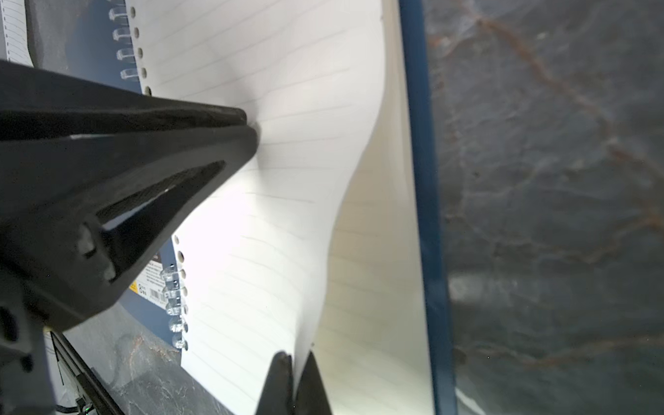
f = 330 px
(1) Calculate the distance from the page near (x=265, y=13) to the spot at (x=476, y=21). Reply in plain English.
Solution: Estimated: 0.065 metres.
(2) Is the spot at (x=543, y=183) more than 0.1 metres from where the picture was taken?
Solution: no
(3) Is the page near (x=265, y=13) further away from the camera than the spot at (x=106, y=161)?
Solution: yes
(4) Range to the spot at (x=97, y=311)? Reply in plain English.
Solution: It's 0.098 metres away.
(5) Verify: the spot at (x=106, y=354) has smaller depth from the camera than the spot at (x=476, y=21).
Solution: no
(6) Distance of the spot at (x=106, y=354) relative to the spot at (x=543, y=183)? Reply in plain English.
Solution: approx 0.445 metres
